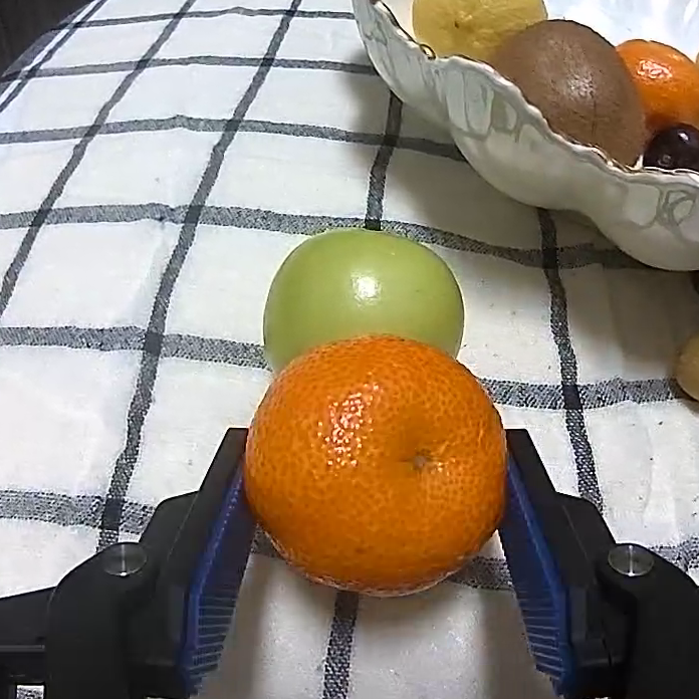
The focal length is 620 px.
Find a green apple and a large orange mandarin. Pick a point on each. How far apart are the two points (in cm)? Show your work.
Green apple: pixel (345, 281), depth ~ 13.8 cm
Large orange mandarin: pixel (374, 463), depth ~ 9.1 cm
Difference across the image ~ 2.9 cm
Depth difference = 13.8 - 9.1 = 4.7 cm
Distance = sqrt(difference across the image**2 + depth difference**2) = sqrt(2.9**2 + 4.7**2) = 5.5 cm
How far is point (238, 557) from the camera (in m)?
0.092
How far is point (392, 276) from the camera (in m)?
0.139
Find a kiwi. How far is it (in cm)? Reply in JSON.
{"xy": [563, 68], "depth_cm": 18.6}
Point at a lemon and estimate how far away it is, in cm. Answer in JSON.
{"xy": [474, 0], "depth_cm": 21.4}
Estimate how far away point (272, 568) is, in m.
0.134
